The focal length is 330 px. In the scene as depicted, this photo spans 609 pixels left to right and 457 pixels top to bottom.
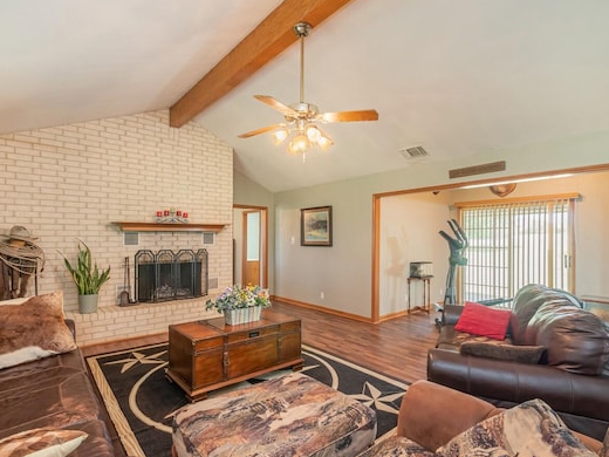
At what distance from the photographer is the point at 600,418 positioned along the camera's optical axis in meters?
1.70

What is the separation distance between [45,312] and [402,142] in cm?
413

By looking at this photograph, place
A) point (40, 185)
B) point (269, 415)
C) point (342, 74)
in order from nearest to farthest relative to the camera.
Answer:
point (269, 415), point (342, 74), point (40, 185)

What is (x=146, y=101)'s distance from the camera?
4.35 metres

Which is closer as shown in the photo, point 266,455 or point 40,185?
point 266,455

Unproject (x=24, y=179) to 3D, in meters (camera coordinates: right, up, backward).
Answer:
(-3.38, 0.58, -4.04)

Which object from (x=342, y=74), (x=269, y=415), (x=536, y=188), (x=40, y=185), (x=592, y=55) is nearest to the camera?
(x=269, y=415)

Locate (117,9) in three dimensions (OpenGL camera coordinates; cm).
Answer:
(-118, 137, -215)

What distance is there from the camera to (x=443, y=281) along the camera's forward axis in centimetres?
682

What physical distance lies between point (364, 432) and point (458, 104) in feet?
10.4

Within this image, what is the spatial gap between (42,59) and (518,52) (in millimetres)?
3575

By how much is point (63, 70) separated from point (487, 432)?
3602 millimetres

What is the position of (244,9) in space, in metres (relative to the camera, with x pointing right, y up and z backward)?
(-0.48, 1.72, -2.70)

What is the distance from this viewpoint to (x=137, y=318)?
14.6ft

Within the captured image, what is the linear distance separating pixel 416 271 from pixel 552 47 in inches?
155

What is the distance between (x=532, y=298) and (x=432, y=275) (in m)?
3.15

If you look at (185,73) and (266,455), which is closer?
(266,455)

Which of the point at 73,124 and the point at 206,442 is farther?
the point at 73,124

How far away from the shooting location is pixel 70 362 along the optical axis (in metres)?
2.32

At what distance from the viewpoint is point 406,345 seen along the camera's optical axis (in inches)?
166

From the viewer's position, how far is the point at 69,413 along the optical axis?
1.67m

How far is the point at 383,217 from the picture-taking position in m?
5.58

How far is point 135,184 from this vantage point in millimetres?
4772
